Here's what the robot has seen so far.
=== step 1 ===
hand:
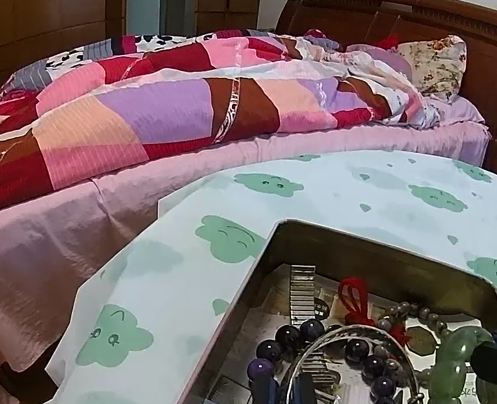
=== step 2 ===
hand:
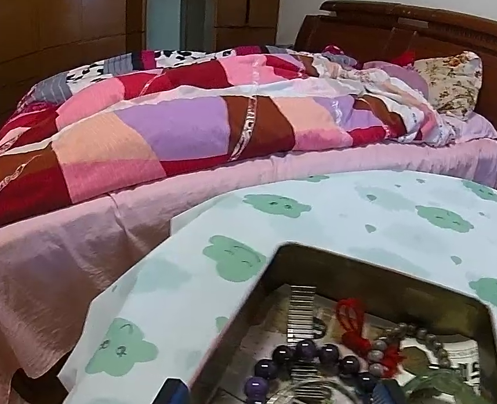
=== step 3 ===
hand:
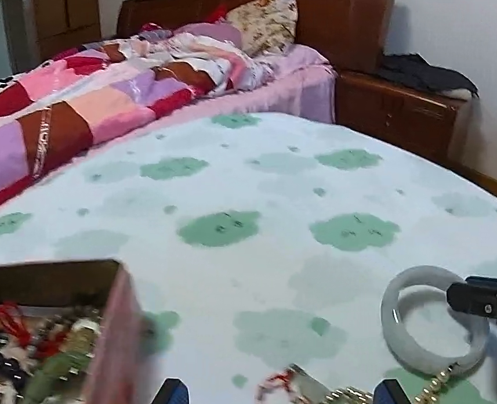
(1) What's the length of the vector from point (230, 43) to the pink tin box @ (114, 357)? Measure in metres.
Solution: 1.408 metres
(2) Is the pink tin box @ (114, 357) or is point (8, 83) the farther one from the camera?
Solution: Point (8, 83)
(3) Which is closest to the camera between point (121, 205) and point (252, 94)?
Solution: Point (121, 205)
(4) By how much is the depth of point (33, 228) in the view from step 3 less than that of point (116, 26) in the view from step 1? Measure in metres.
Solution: 2.228 metres
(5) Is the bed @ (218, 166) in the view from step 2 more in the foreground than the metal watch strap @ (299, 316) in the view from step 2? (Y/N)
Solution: N
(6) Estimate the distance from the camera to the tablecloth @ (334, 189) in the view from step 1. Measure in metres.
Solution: 0.352 metres
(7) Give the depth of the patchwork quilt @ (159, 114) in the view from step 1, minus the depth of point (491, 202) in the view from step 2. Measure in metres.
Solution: 0.349 metres
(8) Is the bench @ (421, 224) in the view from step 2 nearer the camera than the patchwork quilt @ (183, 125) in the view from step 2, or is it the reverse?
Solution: The bench
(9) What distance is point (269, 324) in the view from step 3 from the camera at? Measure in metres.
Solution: 0.202 metres
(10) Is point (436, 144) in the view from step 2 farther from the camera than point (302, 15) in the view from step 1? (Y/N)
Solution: N
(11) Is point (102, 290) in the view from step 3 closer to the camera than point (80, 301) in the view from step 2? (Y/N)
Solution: Y
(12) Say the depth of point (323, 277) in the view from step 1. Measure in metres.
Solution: 0.232 metres
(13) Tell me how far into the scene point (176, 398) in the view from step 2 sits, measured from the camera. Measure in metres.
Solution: 0.094 metres
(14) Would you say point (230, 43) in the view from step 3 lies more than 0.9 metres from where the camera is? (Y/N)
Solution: Y
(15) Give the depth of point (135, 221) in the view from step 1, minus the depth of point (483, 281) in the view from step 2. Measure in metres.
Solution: 0.420 metres
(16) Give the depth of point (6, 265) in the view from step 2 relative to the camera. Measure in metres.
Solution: 0.583 metres
